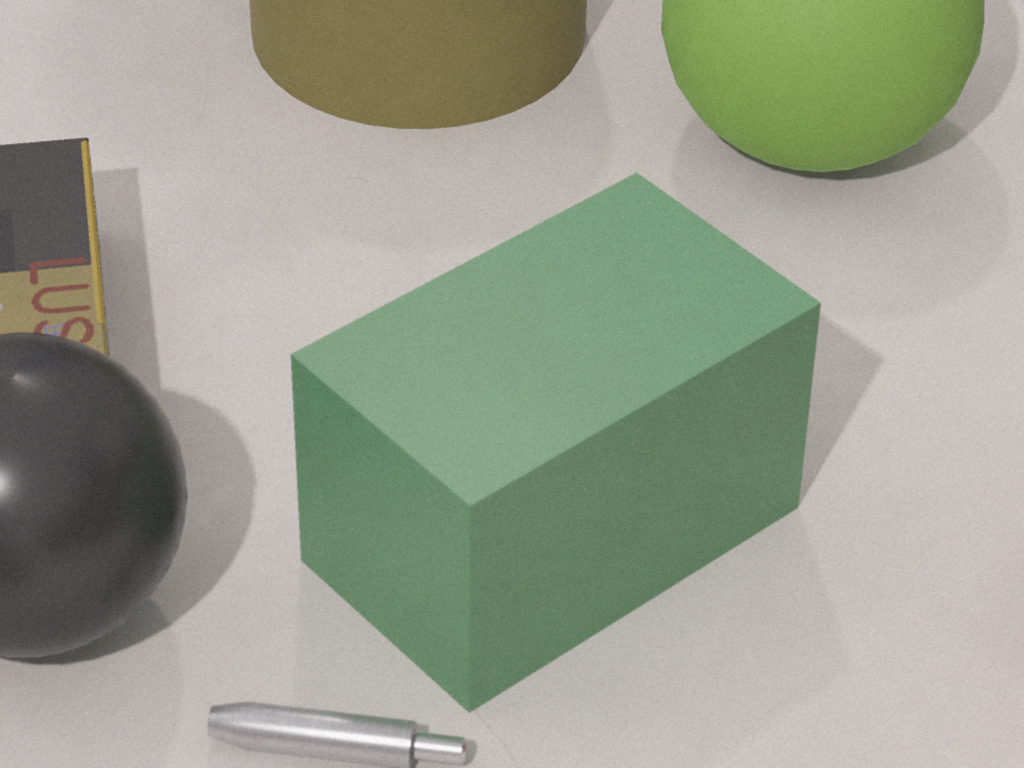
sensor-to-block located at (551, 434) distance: 57.3 centimetres
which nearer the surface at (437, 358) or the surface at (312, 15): The surface at (437, 358)
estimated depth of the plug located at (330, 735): 58.2 centimetres
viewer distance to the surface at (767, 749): 59.2 centimetres
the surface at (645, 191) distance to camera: 63.2 centimetres
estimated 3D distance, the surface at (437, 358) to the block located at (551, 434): 3.2 centimetres
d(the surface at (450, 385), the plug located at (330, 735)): 7.4 centimetres
